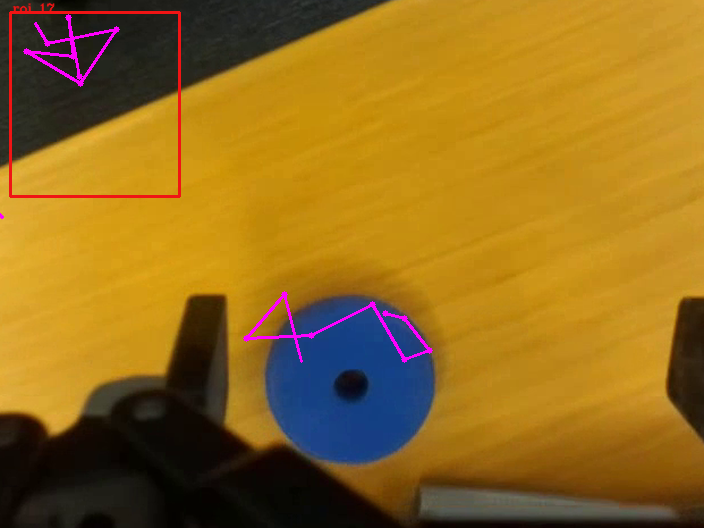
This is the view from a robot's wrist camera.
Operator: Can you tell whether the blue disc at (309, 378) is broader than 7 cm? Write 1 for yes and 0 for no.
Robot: 0
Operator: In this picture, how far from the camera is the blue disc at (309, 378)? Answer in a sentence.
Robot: The depth of the blue disc at (309, 378) is 17.5 cm.
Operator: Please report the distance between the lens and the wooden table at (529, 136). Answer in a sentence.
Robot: The z-distance from the camera to the wooden table at (529, 136) is 18.5 cm.
